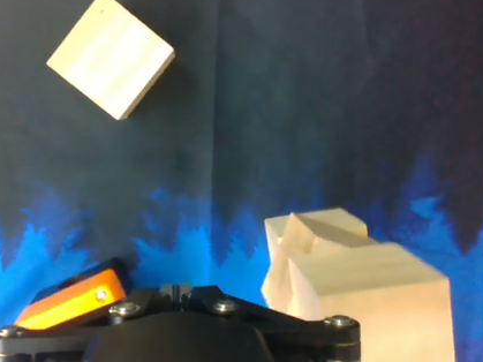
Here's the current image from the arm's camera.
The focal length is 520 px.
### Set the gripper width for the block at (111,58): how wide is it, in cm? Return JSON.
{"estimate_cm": 6.2}

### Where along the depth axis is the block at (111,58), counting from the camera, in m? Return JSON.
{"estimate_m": 0.340}

